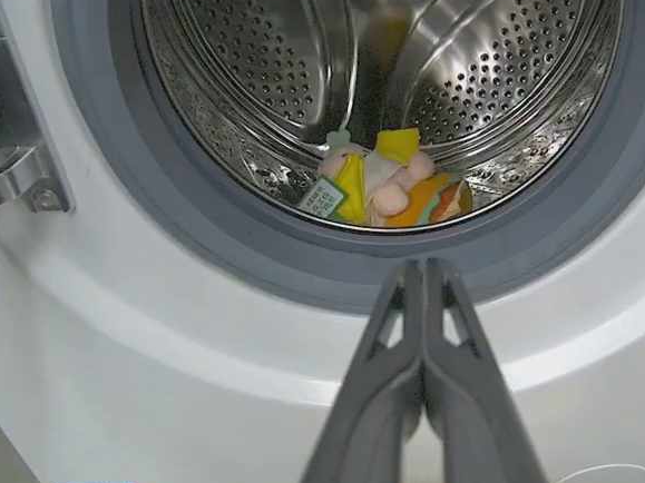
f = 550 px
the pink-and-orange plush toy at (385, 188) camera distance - 52.9 cm
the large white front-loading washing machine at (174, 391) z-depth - 43.5 cm
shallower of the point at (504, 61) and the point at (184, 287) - The point at (184, 287)
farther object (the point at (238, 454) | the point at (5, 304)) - The point at (238, 454)
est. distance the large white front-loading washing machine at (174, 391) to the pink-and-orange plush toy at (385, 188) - 25.4 cm
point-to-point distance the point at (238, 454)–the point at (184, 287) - 16.2 cm
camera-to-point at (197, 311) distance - 41.3 cm
